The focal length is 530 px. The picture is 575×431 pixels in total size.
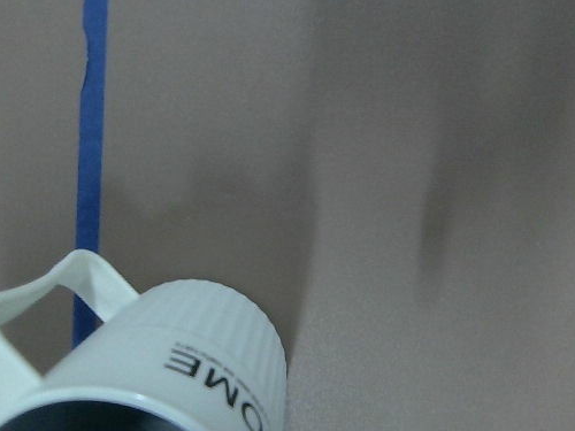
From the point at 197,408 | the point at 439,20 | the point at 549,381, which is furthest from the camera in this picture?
the point at 549,381

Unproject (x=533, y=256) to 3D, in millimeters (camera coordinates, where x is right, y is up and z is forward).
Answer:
(99, -17, 218)

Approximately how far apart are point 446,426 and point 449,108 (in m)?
0.14

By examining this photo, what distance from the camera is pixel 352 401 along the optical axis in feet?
0.77

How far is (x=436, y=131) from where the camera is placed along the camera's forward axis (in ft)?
0.69

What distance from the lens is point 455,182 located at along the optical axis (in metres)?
0.21

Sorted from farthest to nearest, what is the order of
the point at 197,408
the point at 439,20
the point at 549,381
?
the point at 549,381 > the point at 439,20 > the point at 197,408

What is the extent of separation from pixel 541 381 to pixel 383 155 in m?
0.12

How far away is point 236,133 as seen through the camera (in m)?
0.22

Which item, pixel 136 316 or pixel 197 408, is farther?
pixel 136 316

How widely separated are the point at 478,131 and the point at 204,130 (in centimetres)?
11.0

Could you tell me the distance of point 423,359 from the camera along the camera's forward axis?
228 millimetres

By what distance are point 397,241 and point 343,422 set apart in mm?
83

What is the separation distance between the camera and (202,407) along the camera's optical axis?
5.67 inches

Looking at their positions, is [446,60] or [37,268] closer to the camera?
[446,60]

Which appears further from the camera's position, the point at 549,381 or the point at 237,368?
the point at 549,381

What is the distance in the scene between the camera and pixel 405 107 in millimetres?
211

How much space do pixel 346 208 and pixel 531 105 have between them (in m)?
0.08

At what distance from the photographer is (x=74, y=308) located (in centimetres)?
23.3

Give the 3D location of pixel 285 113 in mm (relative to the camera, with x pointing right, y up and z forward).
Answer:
(-1, 42, 214)

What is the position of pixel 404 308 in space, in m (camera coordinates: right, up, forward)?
(0.049, -0.039, 0.225)

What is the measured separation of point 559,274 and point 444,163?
6.5cm

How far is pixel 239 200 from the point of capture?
22.1cm
